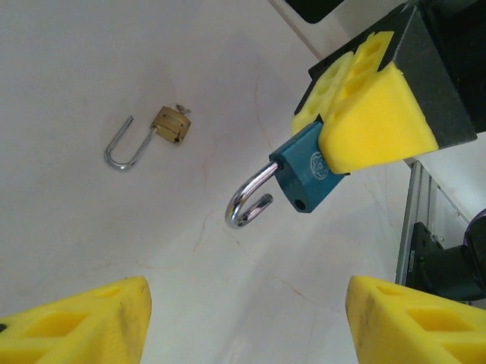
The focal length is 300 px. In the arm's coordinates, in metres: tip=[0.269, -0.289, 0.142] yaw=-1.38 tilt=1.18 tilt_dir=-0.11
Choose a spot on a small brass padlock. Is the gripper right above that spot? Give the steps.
Small brass padlock: at (169, 124)
Spot straight below the gripper: (128, 343)
Error right in the picture ≈ -0.006 m (as if seen from straight overhead; perspective puts the point's pixel right of the landing spot)
Error up in the picture ≈ 0.168 m
Picture right, in the arm's axes = (cos(yaw), sin(yaw)) = (cos(-1.38), sin(-1.38)) = (0.190, -0.982)
Picture up, in the arm's axes = (-sin(yaw), cos(yaw)) = (0.982, 0.190)
Move = error right × picture right + error up × picture up = -0.006 × (0.190, -0.982) + 0.168 × (0.982, 0.190) = (0.164, 0.038) m
Target = tip + move = (0.269, -0.289) + (0.164, 0.038) = (0.433, -0.251) m
Length of the move = √(0.164² + 0.038²) = 0.168 m
Lined up (within 0.02 m)? 0.168 ≥ 0.02, so no
